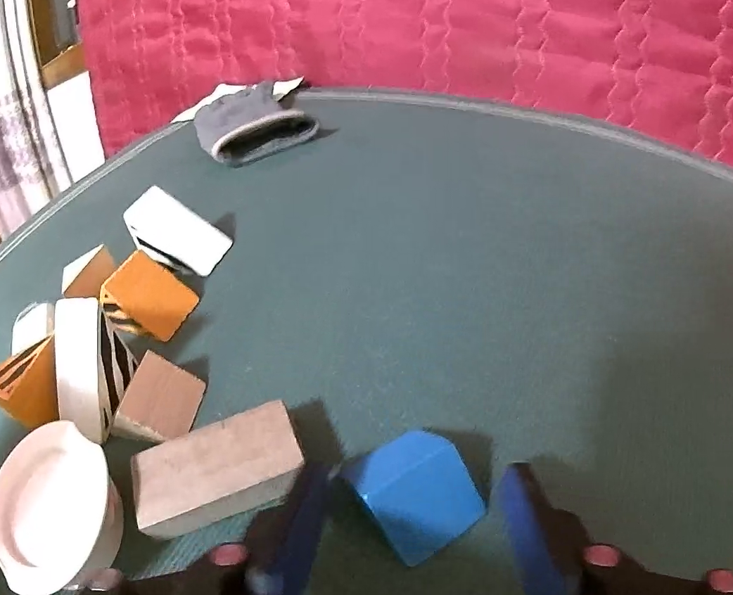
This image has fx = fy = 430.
Roughly how much farther back than the surface at column 366, row 425 is the grey glove at column 253, row 124 (cm)?
Answer: 16.6
what is distance between the blue block at column 418, row 494 and the grey glove at column 253, row 124
Report lengths in cm.
Answer: 29.2
From the camera, how far is the surface at column 476, row 444 (cm)?
Answer: 13.1
How far from the camera would you say the grey block at column 219, row 477 is (cm)?
Answer: 11.7
Give me the range from the camera to the blue block at column 418, row 494. Report lengths in cm.
Answer: 10.6
Compute the depth of the surface at column 646, row 235 in camera coordinates. Report lengths in cm.
Answer: 21.3
